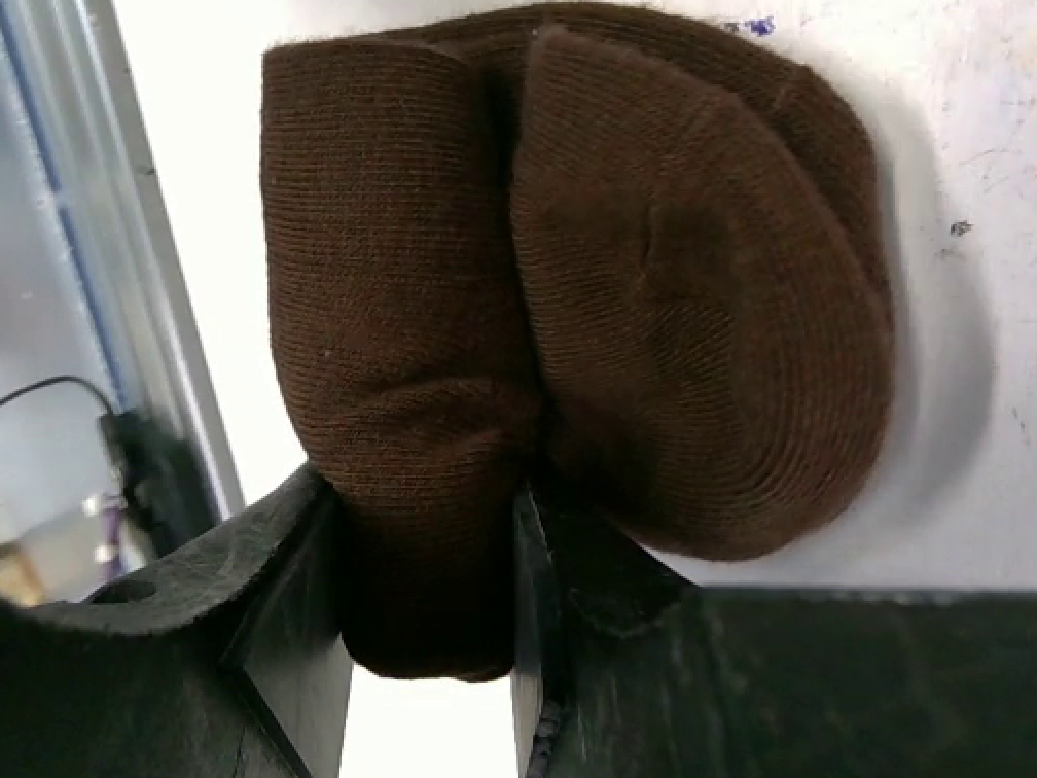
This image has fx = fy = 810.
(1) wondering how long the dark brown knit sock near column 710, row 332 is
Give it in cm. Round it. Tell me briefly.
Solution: Somewhere around 6 centimeters.
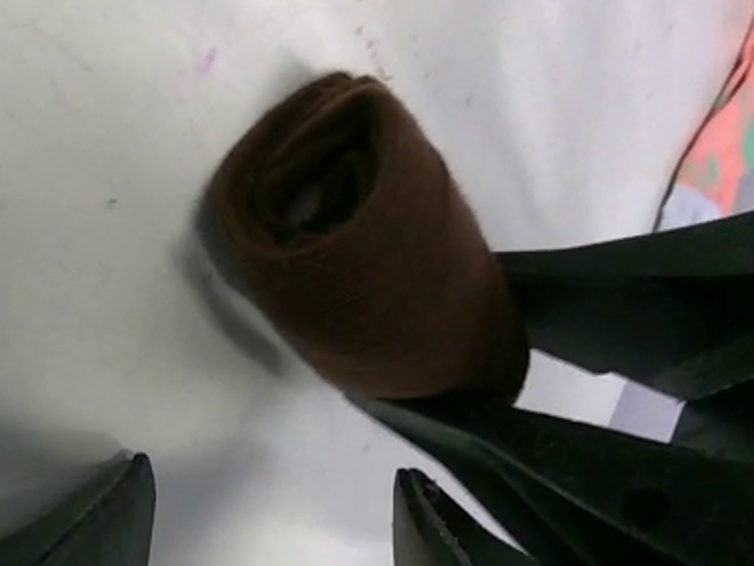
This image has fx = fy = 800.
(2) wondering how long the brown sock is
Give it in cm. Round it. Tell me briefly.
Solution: Somewhere around 6 centimeters.
